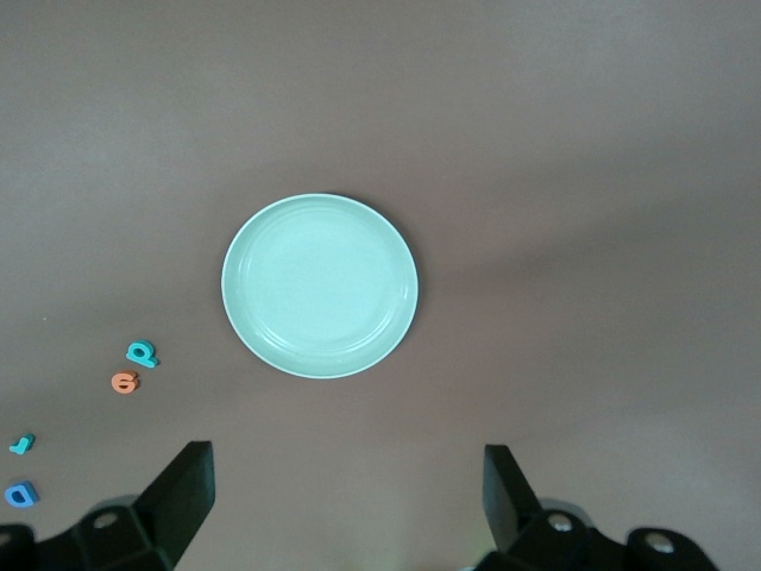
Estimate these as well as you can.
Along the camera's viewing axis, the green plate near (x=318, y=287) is 19 inches out.
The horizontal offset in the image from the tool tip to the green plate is 2 inches left.
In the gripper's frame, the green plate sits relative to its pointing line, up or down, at 1 inch up.
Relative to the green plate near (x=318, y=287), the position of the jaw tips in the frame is lower.
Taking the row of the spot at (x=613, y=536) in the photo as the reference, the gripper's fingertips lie above it.
